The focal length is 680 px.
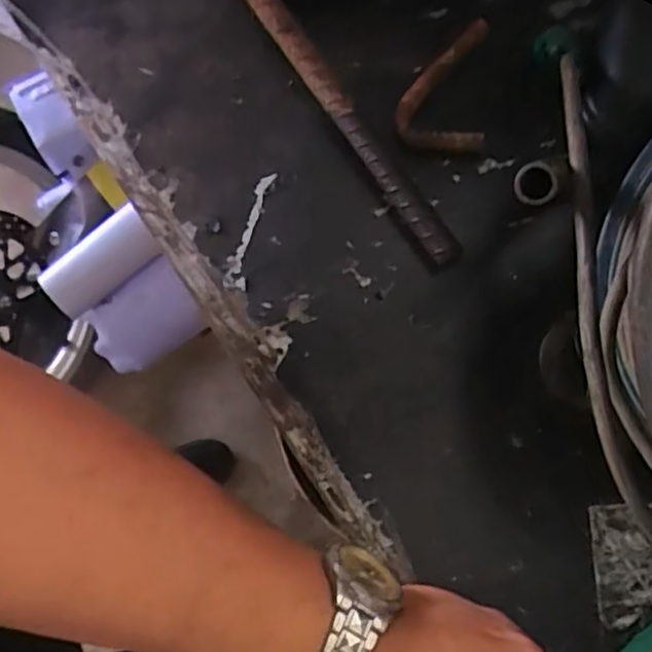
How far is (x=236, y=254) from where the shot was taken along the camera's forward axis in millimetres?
379

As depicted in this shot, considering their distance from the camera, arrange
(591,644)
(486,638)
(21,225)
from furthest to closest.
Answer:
1. (21,225)
2. (591,644)
3. (486,638)

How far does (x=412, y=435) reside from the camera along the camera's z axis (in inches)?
14.21

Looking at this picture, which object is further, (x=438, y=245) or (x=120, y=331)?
(x=120, y=331)

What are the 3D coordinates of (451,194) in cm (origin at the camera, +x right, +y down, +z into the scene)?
(7.1, -7.4, 38.6)

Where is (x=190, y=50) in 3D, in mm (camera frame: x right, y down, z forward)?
(-79, -160, 399)

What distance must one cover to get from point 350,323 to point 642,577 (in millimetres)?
195

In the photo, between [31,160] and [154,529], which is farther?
[31,160]

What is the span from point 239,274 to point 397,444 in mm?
126

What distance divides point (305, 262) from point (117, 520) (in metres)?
0.18

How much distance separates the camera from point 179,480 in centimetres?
27.1

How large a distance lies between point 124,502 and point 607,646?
0.805 feet

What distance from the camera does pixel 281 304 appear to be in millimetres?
371

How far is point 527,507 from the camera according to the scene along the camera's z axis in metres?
0.35

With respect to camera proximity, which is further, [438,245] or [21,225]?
[21,225]

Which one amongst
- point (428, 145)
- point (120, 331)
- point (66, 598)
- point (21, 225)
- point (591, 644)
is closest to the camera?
point (66, 598)

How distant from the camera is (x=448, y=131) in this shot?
378 millimetres

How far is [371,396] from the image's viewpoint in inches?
14.26

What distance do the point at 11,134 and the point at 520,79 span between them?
0.86m

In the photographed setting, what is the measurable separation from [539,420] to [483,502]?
0.171 feet

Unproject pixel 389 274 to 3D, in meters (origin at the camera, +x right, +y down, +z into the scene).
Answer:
(0.035, -0.029, 0.376)

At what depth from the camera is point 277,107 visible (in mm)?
390

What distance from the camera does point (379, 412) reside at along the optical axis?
1.184ft
